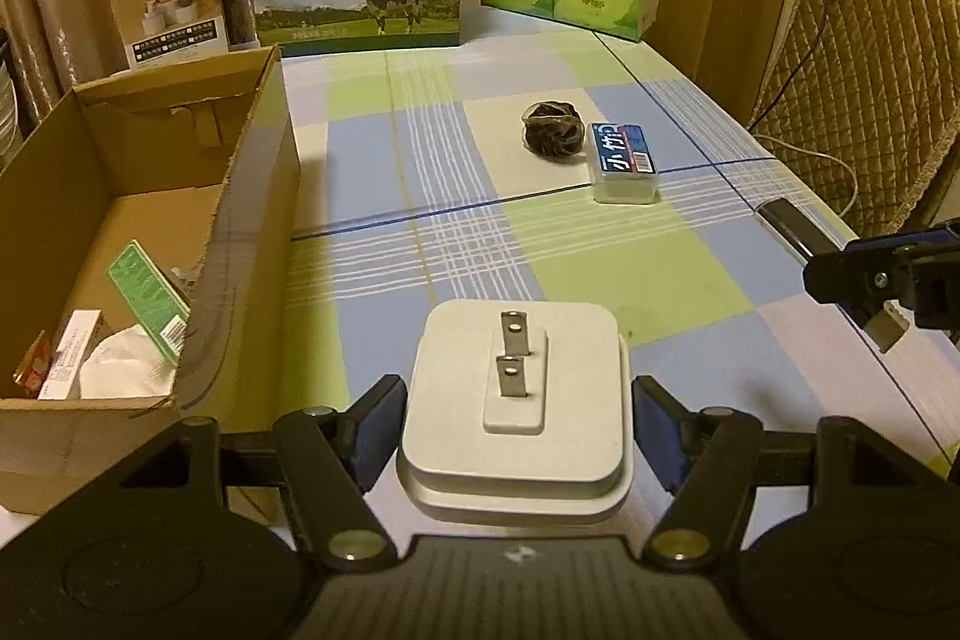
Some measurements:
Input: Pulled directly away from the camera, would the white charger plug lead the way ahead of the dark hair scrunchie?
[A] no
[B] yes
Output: [A] no
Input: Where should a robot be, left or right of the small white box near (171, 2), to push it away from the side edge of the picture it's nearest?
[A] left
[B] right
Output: [A] left
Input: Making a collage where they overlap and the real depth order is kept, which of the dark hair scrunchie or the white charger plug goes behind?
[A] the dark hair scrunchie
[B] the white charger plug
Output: [A] the dark hair scrunchie
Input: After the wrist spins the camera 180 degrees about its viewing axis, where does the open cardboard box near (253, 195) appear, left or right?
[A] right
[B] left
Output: [A] right
